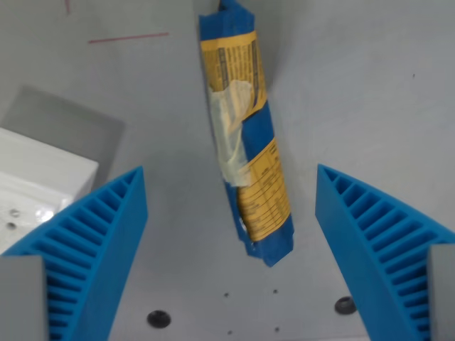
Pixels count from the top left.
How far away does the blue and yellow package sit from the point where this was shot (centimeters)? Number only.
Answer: 25.0
